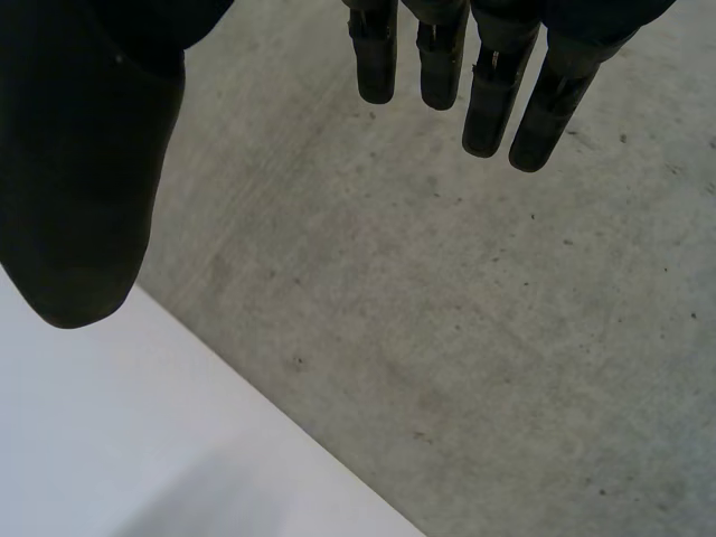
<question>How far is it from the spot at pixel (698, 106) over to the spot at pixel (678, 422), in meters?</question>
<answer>0.41 m</answer>
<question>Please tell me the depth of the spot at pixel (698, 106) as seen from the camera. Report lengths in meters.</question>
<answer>0.56 m</answer>
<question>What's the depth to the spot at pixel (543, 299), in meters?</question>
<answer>0.60 m</answer>
